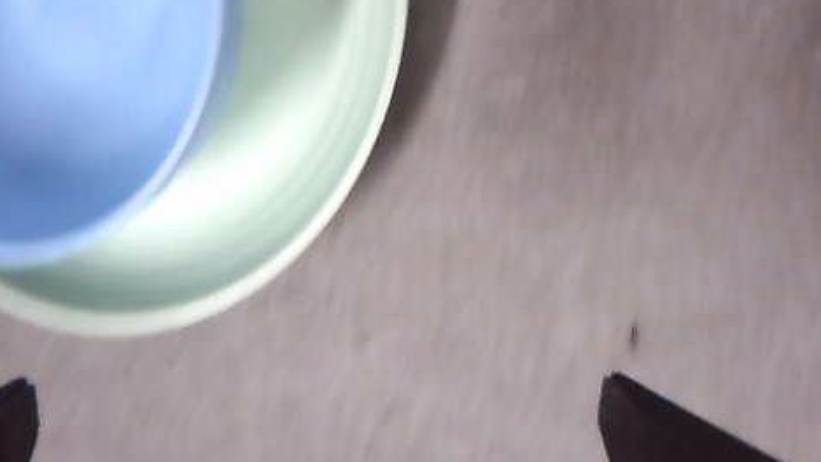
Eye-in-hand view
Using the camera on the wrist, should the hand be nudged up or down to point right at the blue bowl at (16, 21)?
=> up
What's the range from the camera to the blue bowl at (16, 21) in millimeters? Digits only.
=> 282
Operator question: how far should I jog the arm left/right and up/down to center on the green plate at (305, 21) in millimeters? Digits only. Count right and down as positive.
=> [-5, -38]
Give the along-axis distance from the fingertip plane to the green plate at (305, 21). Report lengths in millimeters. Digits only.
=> 156
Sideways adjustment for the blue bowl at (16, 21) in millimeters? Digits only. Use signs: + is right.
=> -108
